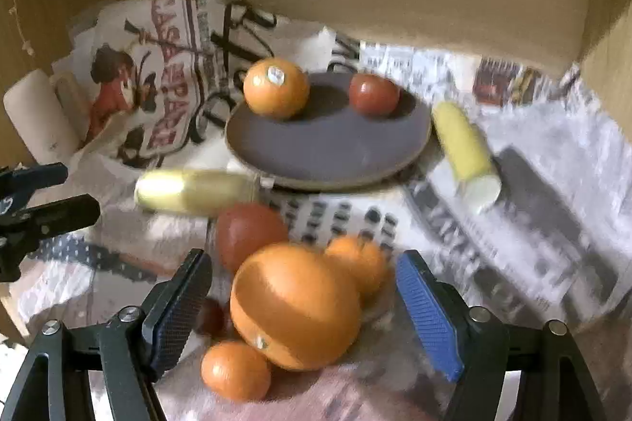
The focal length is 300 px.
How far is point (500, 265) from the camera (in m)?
0.160
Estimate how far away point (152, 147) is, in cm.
31.2
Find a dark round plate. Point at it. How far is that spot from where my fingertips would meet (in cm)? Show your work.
Where the fingertips would meet: at (305, 262), depth ≈ 12.9 cm
Dark round plate: at (330, 147), depth ≈ 26.5 cm
Forward = object depth − fingertip depth = 26.5 − 12.9 = 13.6 cm
Right of the fingertips ≈ 2.4 cm
Down from the fingertips ≈ -6.7 cm
Total distance = √(forward² + right² + down²) = √(13.6² + 2.4² + (-6.7)²) = 15.3 cm
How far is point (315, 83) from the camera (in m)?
0.341
